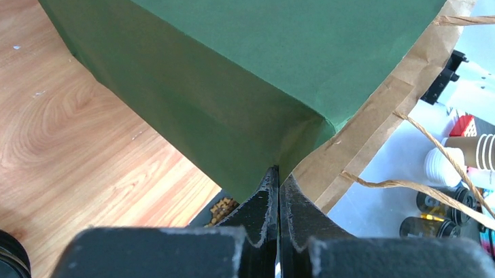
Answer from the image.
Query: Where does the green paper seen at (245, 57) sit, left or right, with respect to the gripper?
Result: left
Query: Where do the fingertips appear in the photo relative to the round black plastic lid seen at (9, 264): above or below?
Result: above
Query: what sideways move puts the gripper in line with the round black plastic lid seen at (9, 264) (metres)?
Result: 0.193 to the left
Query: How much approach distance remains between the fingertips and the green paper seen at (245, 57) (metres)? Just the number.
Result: 0.017
